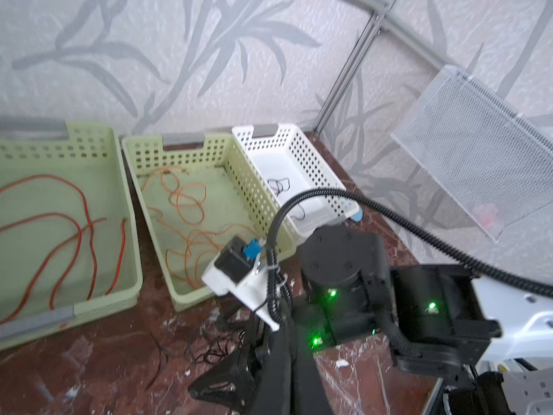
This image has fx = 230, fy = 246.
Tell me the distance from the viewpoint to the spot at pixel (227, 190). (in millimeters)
roughly 540 millimeters

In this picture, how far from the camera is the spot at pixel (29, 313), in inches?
roughly 12.3 inches

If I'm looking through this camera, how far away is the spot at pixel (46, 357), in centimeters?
roughly 30.0 centimeters

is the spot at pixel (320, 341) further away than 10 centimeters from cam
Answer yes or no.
yes

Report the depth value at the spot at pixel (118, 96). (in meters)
roughly 0.466 meters

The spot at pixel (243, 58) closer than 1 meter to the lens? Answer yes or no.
yes

